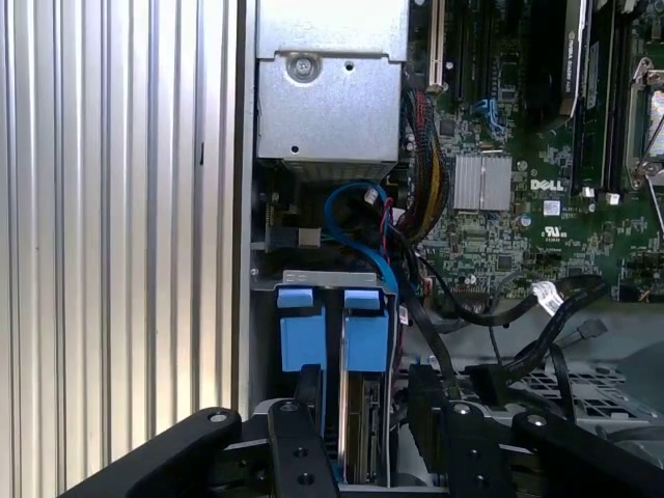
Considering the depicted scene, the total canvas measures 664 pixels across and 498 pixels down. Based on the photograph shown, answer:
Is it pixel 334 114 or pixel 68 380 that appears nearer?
pixel 334 114

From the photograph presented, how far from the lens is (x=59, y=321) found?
1.164 ft

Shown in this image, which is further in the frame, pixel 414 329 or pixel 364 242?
pixel 414 329

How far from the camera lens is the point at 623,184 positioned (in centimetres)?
31.5

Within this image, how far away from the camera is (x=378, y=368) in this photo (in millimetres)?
195

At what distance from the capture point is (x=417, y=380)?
0.140m

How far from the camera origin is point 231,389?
1.074 feet

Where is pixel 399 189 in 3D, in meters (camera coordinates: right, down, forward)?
(0.050, -0.048, 0.308)

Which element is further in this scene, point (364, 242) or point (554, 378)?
point (554, 378)

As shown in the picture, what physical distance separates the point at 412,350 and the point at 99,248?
281mm

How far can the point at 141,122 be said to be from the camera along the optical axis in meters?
0.345

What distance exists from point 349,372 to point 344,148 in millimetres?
107

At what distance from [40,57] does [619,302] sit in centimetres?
52.3

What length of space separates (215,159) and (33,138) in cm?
15.6

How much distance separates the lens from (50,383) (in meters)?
0.358

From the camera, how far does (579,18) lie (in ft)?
0.811

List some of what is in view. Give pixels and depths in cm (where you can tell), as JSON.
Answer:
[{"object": "blue cable", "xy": [329, 213]}, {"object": "disk", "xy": [363, 425], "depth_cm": 20.2}]

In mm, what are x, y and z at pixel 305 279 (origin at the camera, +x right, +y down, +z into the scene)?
(-13, 12, 192)
